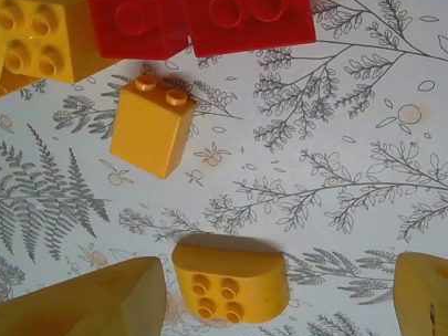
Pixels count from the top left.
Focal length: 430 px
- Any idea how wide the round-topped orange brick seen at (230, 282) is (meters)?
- 0.035 m.
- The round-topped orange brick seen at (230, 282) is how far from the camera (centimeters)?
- 21.7 cm.
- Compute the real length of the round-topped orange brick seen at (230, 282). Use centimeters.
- 6.0 cm.
